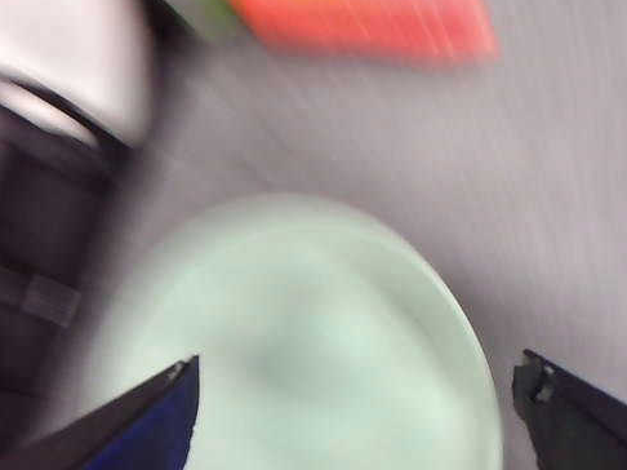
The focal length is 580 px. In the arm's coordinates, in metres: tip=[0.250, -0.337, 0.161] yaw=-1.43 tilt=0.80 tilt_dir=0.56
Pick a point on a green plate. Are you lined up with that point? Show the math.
Green plate: at (347, 439)
Where the gripper would land, going straight down: (483, 418)
Error right in the picture ~ -0.064 m
Error up in the picture ~ -0.008 m
Picture right, in the arm's axes = (cos(yaw), sin(yaw)) = (cos(-1.43), sin(-1.43)) = (0.140, -0.990)
Picture up, in the arm's axes = (-sin(yaw), cos(yaw)) = (0.990, 0.140)
Move = error right * picture right + error up * picture up = -0.064 * (0.140, -0.990) + (-0.008) * (0.990, 0.140) = (-0.017, 0.062) m
Goal = tip + move = (0.250, -0.337) + (-0.017, 0.062) = (0.233, -0.275) m
Length of the move = sqrt((-0.017)**2 + 0.062**2) = 0.064 m
Lined up (within 0.02 m)? 0.064 >= 0.02, so no
